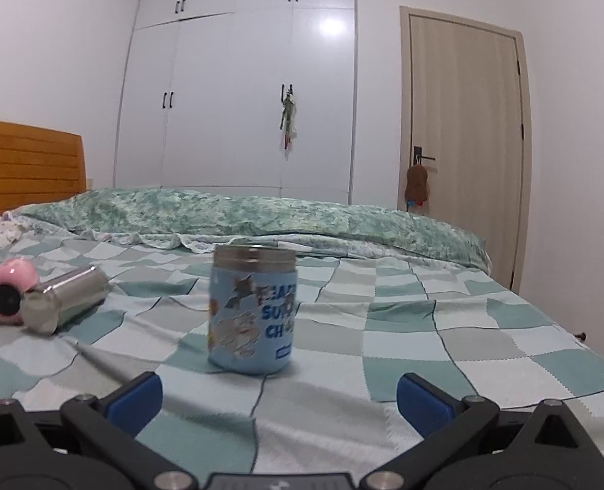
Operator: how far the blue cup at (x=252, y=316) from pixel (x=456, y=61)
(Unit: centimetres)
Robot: 243.8 centimetres.
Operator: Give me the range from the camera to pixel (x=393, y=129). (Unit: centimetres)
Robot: 214.8 centimetres.
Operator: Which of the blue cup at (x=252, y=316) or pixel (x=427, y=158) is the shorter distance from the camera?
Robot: The blue cup at (x=252, y=316).
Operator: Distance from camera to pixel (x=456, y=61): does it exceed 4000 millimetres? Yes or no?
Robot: No.
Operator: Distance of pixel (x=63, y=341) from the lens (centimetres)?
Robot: 31.7 centimetres.
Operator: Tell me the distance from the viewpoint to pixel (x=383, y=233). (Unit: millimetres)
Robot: 1049 millimetres.
